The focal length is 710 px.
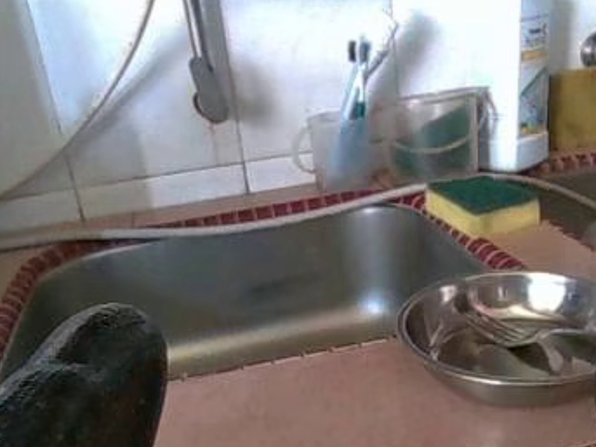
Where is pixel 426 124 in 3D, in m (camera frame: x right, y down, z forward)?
(0.132, -0.100, 0.725)

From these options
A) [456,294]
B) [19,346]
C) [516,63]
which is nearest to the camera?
[456,294]

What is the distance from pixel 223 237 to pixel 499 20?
36.1 centimetres

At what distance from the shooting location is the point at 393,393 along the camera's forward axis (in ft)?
1.267

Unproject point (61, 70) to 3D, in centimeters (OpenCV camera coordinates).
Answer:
(-24.0, -15.4, 74.5)

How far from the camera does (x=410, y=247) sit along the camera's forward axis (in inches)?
28.50

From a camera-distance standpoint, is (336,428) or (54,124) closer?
(336,428)

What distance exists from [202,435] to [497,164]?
20.41 inches

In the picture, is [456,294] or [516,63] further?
[516,63]

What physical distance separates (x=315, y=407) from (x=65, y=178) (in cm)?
49.3

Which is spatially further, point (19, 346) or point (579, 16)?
point (579, 16)

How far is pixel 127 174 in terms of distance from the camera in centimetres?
78.7

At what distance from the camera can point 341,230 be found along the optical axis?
0.753 meters

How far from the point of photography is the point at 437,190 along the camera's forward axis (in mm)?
665

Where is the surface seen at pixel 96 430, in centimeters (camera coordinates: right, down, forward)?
(-2.2, 2.3, 7.6)

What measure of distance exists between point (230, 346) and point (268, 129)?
24.6 centimetres

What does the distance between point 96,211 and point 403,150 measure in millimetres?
343

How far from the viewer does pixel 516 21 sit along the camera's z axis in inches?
28.47

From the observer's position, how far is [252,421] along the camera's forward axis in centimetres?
37.8

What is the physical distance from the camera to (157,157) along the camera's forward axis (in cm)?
78.9

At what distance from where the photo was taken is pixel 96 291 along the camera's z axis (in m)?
0.709

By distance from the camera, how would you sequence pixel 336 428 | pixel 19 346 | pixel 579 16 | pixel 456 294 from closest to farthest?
pixel 336 428 → pixel 456 294 → pixel 19 346 → pixel 579 16

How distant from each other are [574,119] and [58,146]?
0.587 m
